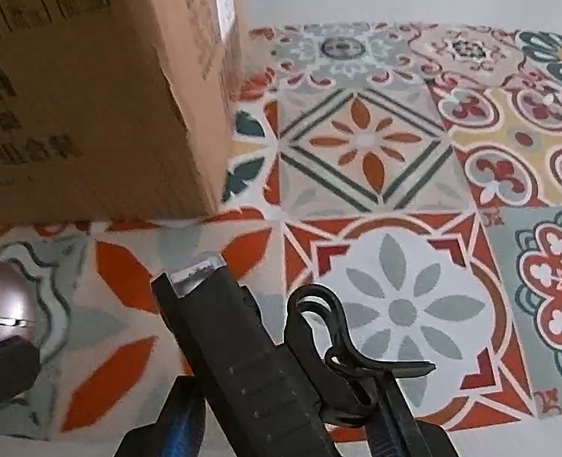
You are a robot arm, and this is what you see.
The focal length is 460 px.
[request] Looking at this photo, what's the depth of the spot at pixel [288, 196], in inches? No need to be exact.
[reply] 8 in
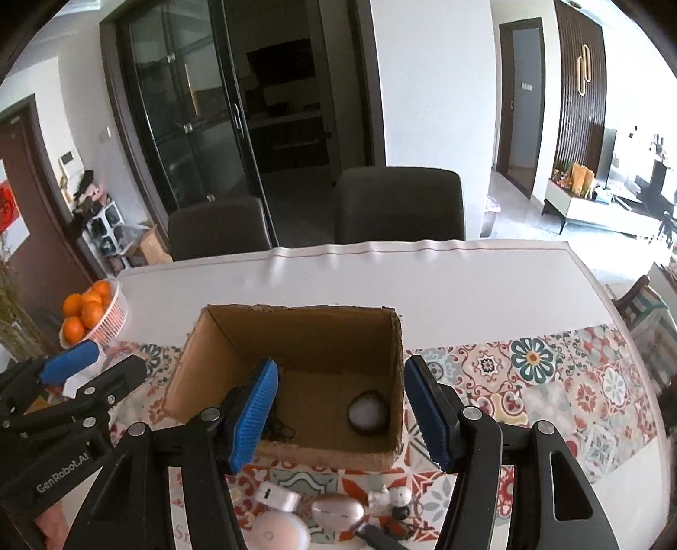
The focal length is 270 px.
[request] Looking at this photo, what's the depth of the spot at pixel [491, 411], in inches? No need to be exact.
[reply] 12 in
